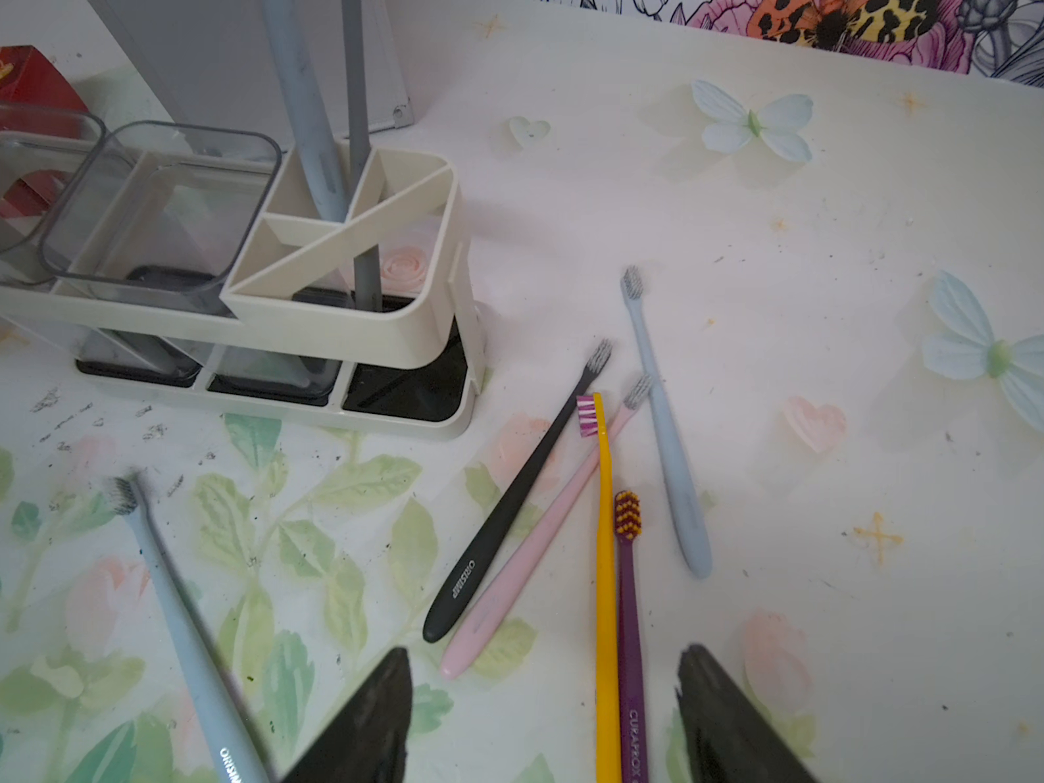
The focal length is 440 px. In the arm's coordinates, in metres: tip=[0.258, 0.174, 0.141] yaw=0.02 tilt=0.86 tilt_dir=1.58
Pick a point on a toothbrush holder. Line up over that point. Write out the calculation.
Toothbrush holder: pixel (335, 335)
Spot straight below the gripper: (543, 635)
Error right in the image ~ -0.081 m
Error up in the image ~ 0.099 m
Image right, in the arm's axes = (cos(yaw), sin(yaw)) = (cos(0.02), sin(0.02)) = (1.000, 0.020)
Image up, in the arm's axes = (-sin(yaw), cos(yaw)) = (-0.020, 1.000)
Move = error right * image right + error up * image up = -0.081 * (1.000, 0.020) + 0.099 * (-0.020, 1.000) = (-0.083, 0.097) m
Goal = tip + move = (0.258, 0.174) + (-0.083, 0.097) = (0.175, 0.271) m
Distance to move = sqrt((-0.083)**2 + 0.097**2) = 0.128 m
Lined up to begin with (within 0.02 m)? 0.128 >= 0.02, so no
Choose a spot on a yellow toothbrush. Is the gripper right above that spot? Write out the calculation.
Yellow toothbrush: pixel (602, 581)
Spot straight below the gripper: (543, 635)
Error right in the image ~ 0.029 m
Error up in the image ~ 0.024 m
Image right, in the arm's axes = (cos(yaw), sin(yaw)) = (cos(0.02), sin(0.02)) = (1.000, 0.020)
Image up, in the arm's axes = (-sin(yaw), cos(yaw)) = (-0.020, 1.000)
Move = error right * image right + error up * image up = 0.029 * (1.000, 0.020) + 0.024 * (-0.020, 1.000) = (0.029, 0.025) m
Goal = tip + move = (0.258, 0.174) + (0.029, 0.025) = (0.287, 0.199) m
Distance to move = sqrt(0.029**2 + 0.025**2) = 0.038 m
Lined up (within 0.02 m)? 0.038 >= 0.02, so no
